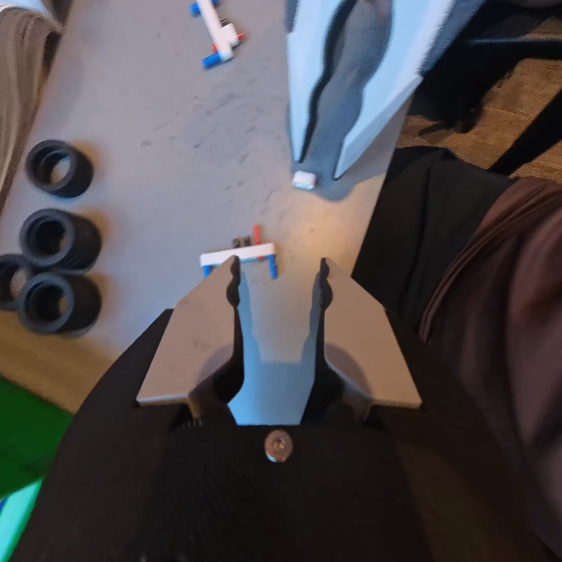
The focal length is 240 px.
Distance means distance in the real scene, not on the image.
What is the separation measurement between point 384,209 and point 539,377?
0.184m

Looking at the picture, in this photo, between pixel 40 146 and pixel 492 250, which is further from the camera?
pixel 492 250

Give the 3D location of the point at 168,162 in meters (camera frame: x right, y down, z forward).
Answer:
(-0.088, -0.094, 0.186)

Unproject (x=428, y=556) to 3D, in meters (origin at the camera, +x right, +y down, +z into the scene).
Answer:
(0.023, 0.043, 0.037)

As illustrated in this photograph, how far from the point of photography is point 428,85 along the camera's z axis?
2.558 ft

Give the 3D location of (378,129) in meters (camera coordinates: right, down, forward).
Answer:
(0.057, -0.088, 0.137)

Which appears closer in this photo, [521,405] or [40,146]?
[521,405]

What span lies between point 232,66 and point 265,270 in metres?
0.166

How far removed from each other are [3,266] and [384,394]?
0.867 ft

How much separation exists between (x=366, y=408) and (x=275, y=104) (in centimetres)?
21.1

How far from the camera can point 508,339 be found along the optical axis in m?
0.162

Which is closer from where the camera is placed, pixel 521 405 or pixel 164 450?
pixel 164 450

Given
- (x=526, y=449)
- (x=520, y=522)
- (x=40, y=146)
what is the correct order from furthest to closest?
(x=40, y=146)
(x=526, y=449)
(x=520, y=522)

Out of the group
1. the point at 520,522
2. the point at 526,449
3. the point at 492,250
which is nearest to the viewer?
the point at 520,522

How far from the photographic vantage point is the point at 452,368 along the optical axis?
7.78 inches

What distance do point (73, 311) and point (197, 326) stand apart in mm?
132

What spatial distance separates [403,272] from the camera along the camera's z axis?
253mm

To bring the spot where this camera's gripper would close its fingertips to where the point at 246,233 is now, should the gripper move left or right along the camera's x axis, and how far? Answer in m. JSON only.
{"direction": "left", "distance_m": 0.025}

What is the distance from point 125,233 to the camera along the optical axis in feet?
0.602

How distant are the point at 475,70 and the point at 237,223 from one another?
0.932 meters

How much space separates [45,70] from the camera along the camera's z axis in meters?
0.199

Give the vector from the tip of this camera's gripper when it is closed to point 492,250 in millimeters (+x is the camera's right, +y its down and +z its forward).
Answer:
(187, -11, 55)

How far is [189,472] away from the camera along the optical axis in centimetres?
4.6

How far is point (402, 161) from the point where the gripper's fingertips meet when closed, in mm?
219

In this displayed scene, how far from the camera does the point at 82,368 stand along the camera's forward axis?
17.7 centimetres

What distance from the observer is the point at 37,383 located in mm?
178

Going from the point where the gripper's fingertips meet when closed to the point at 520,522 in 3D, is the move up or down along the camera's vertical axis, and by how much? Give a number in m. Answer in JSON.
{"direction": "down", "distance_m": 0.060}
